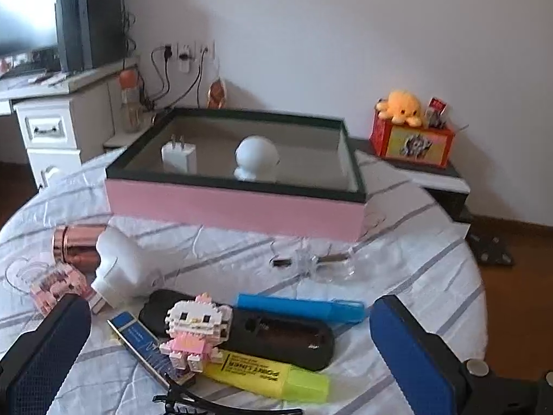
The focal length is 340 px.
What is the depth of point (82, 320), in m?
0.098
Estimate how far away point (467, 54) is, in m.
1.085
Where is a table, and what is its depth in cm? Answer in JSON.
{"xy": [424, 264], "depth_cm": 29.4}
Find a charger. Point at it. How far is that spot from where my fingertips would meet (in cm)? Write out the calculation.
Where the fingertips would meet: at (231, 295), depth ≈ 12.9 cm
Charger: at (178, 157), depth ≈ 39.8 cm
Ahead = object depth - fingertip depth = 39.8 - 12.9 = 26.9 cm
Right of the fingertips ≈ -6.1 cm
Down from the fingertips ≈ -9.1 cm
Straight-line distance = √(ahead² + right² + down²) = √(26.9² + (-6.1)² + (-9.1)²) = 29.0 cm
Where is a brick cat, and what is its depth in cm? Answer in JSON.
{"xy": [193, 334], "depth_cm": 20.7}
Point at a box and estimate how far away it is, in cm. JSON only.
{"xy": [235, 205], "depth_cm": 33.7}
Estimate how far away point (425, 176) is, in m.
1.122
